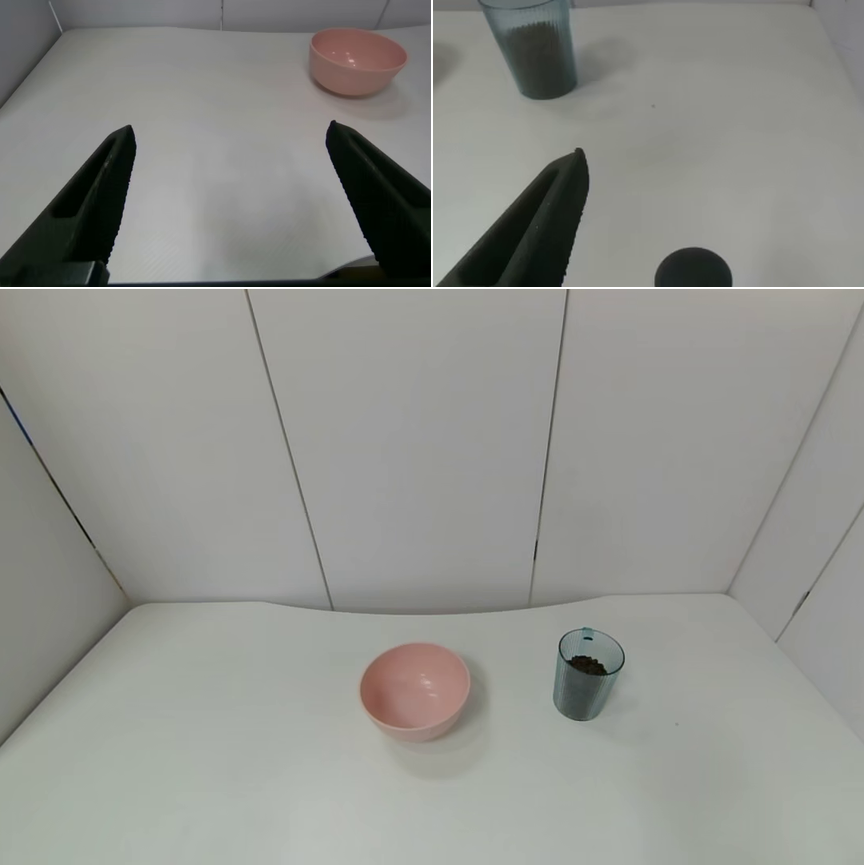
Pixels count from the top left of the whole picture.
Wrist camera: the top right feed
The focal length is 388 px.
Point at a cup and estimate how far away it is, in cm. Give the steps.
Pixel: (531, 38)
Edge pixels: (501, 51), (568, 21)
Span in pixels = √((568 − 501)² + (51 − 21)²) = 73 px
Real span ≈ 7.6 cm
Distance = focal length × real span / span in pixels = 388 × 7.6 / 73 = 40.4 cm
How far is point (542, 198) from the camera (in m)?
0.100
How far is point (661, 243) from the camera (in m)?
0.314
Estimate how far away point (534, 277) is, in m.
0.084
